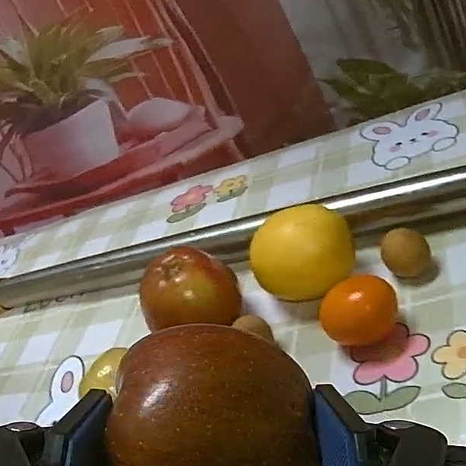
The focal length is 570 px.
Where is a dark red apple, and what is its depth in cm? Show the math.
Position in the image: (209, 438)
Endpoints: (103, 441), (316, 441)
Size in the image = 316 − 103 = 213 px
True size ≈ 4.3 cm
Distance = focal length × true size / size in the image = 570 × 4.3 / 213 = 11.5 cm
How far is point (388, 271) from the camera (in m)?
0.317
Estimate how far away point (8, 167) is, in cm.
79.3
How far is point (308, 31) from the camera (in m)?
0.614
